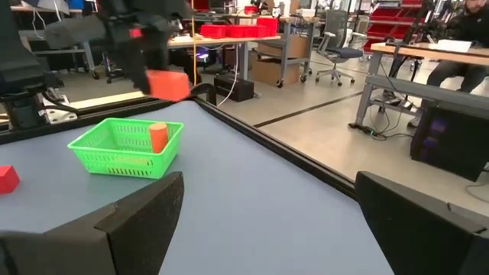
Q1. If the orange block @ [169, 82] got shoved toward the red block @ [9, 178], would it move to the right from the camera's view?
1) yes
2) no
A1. 2

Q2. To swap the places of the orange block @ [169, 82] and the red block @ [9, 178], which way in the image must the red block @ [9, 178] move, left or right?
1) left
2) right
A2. 2

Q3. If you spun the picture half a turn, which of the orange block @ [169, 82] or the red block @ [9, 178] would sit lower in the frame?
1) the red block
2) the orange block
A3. 2

